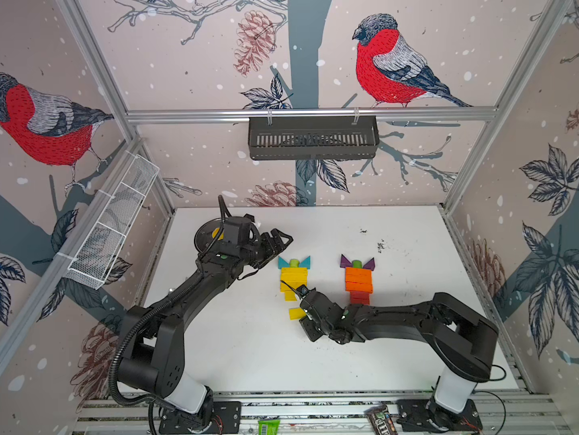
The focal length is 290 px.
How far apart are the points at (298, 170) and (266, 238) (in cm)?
46.3
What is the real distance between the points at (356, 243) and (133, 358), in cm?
83.3
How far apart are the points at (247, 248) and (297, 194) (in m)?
0.542
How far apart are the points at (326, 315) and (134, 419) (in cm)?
57.4
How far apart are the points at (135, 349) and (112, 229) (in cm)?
41.7
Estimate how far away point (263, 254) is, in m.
0.775
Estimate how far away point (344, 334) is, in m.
0.653
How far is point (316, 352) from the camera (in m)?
0.861
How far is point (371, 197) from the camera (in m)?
1.246
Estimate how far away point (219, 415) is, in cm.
74.5
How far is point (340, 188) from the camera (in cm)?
122.2
